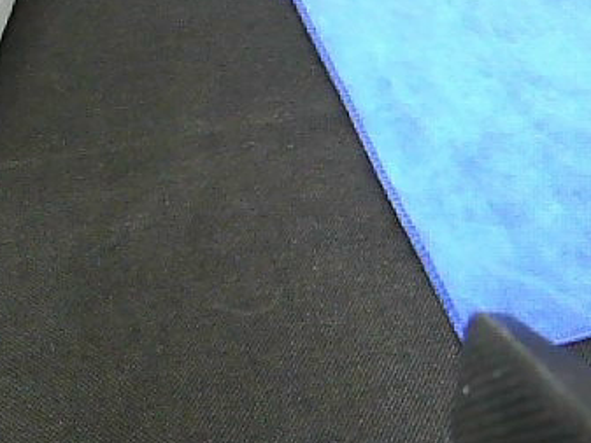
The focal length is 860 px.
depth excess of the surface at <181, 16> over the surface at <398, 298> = 10.5 centimeters
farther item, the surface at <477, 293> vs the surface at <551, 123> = the surface at <551, 123>
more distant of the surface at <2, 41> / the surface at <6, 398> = the surface at <2, 41>
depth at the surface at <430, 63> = 51.8 centimeters
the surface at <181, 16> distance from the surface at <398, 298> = 22.7 centimeters
